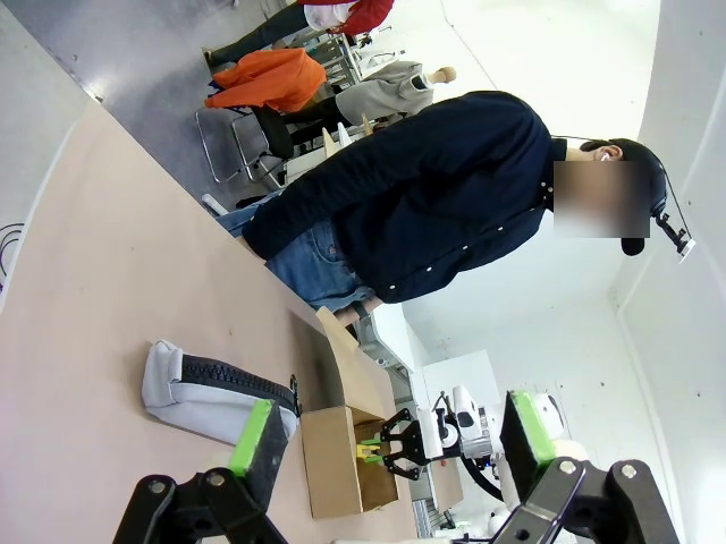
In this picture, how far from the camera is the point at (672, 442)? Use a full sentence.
The point at (672, 442) lies at roughly 246.6 cm from the camera.
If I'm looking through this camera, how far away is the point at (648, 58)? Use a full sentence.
From where the picture was taken, the point at (648, 58) is about 200.4 cm away.
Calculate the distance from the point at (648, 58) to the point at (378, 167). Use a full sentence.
Between the point at (648, 58) and the point at (378, 167), the distance is 259.4 cm.
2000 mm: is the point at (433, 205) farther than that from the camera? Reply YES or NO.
NO
